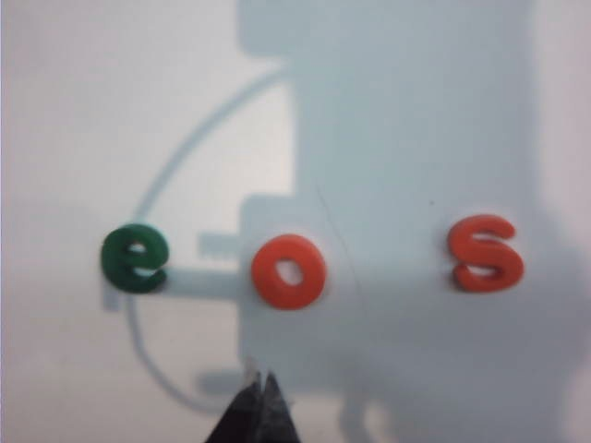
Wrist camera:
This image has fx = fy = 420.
depth of the spot at <150, 224>	146 millimeters
depth of the spot at <38, 408>	169 millimeters
depth of the spot at <225, 294>	148 millimeters
depth of the spot at <190, 54>	133 millimeters
depth of the spot at <217, 294>	148 millimeters
depth of the spot at <96, 115>	140 millimeters
